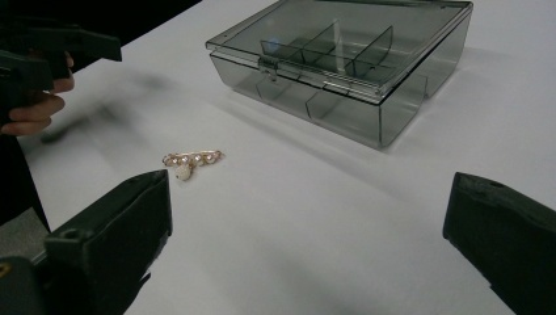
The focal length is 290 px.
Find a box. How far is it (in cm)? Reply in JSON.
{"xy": [310, 42], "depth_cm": 28.5}
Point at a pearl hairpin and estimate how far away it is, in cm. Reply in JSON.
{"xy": [186, 160], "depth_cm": 24.1}
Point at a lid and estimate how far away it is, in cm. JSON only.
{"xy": [346, 46], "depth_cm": 27.1}
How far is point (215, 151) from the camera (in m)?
0.238
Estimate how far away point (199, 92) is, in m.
0.321
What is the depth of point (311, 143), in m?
0.219
